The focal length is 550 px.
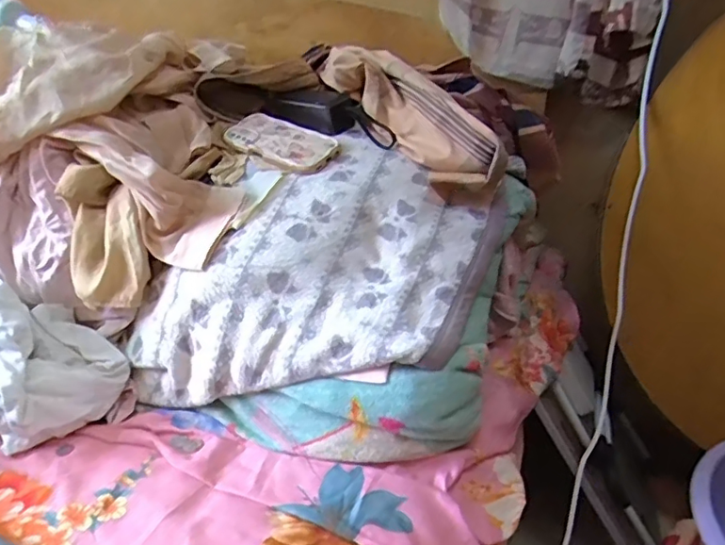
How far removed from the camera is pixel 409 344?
1.825 ft

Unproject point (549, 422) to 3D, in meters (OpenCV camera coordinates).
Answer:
(0.300, 0.241, 0.878)

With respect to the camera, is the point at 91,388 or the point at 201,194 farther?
the point at 201,194

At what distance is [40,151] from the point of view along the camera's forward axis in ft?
2.36

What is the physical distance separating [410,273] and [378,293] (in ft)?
0.16

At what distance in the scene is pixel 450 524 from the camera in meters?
0.57

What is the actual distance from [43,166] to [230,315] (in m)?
0.34

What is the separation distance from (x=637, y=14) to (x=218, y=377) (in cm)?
93.2

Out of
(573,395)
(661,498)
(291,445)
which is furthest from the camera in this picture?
(661,498)

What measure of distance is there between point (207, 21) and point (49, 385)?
870mm

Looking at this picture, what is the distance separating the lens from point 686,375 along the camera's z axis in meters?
0.96

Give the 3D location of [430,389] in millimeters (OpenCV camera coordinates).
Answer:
(70, 121, 563)

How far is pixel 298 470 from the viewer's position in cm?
59.7

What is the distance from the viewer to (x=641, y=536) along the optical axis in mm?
963

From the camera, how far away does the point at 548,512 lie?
1114 millimetres

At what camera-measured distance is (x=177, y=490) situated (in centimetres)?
56.4

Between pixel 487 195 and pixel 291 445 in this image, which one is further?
pixel 487 195

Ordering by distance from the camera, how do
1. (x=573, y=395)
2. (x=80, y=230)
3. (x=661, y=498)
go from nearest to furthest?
(x=80, y=230) < (x=573, y=395) < (x=661, y=498)

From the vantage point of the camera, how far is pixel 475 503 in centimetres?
61.8

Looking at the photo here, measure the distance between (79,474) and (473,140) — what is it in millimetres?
610

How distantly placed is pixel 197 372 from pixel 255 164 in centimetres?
29.8

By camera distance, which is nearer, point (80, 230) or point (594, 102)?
point (80, 230)

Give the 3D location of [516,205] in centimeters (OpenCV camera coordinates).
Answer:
(21.9, -9.6, 77.7)
